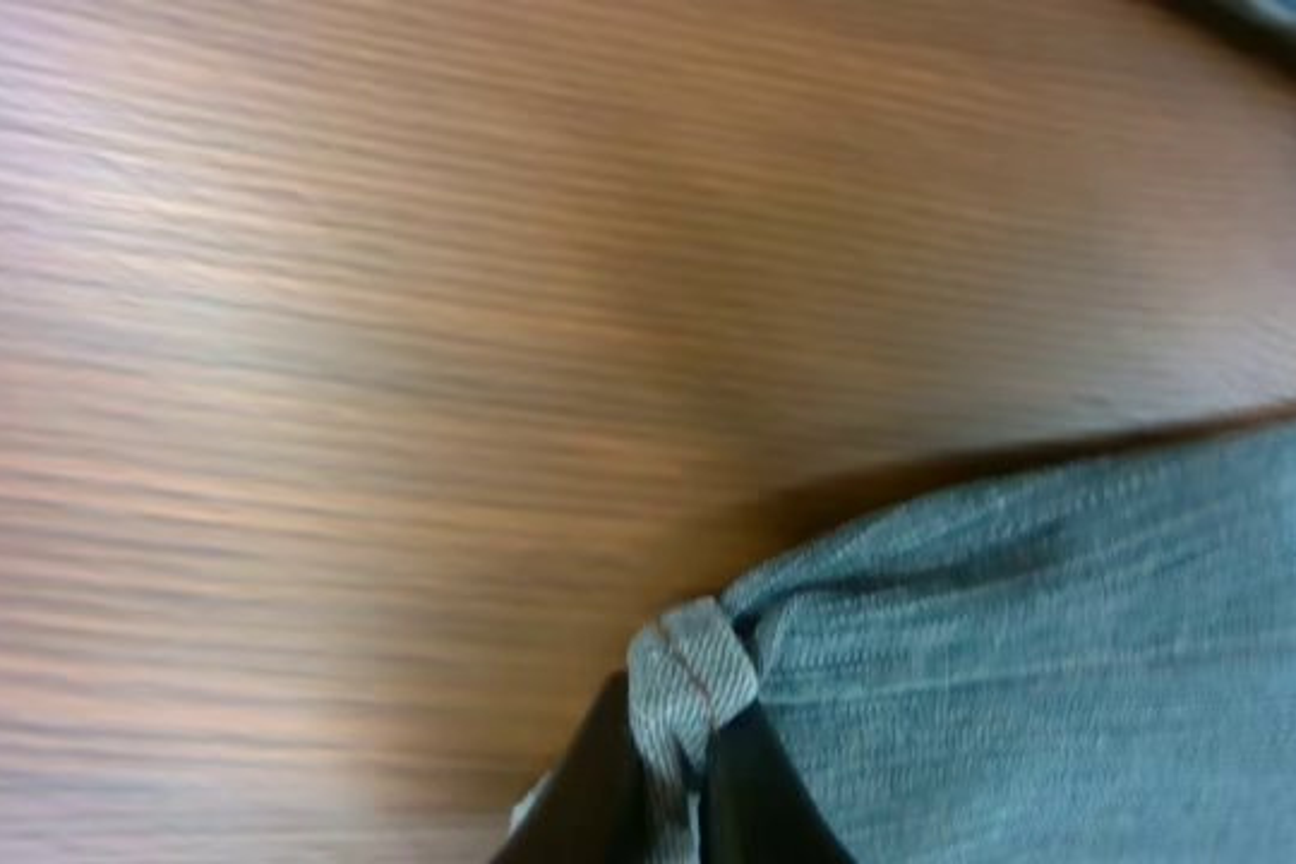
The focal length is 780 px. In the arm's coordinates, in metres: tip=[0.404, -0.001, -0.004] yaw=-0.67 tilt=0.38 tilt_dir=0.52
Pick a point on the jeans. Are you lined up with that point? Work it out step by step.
Jeans: at (1095, 663)
Spot straight below the gripper: (668, 682)
Error right in the image ~ 0.062 m
Error up in the image ~ -0.001 m
Image right, in the arm's axes = (cos(yaw), sin(yaw)) = (cos(-0.67), sin(-0.67)) = (0.784, -0.621)
Image up, in the arm's axes = (-sin(yaw), cos(yaw)) = (0.621, 0.784)
Move = error right * image right + error up * image up = 0.062 * (0.784, -0.621) + (-0.001) * (0.621, 0.784) = (0.048, -0.039) m
Target = tip + move = (0.404, -0.001) + (0.048, -0.039) = (0.452, -0.040) m
Distance to move = sqrt(0.048**2 + (-0.039)**2) = 0.062 m
Lined up (within 0.02 m)? 0.062 >= 0.02, so no
